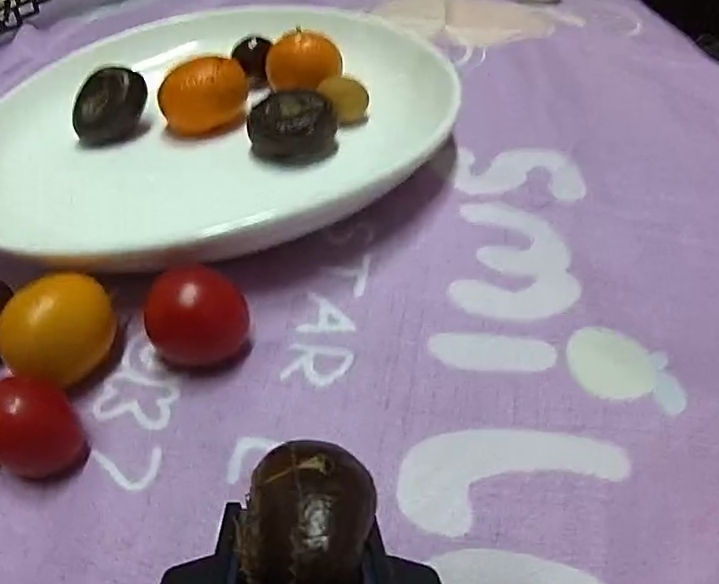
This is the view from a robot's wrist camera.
1. What is the Euclidean distance between the spot at 89,95 and the spot at 135,312? (in cm) Digits only.
14.2
2. how far is it the spot at 198,532 to the spot at 300,378
(in cm) Digits only.
5.7
3. Let me know the depth of the spot at 89,95. (in cm) Digits only.
24.9
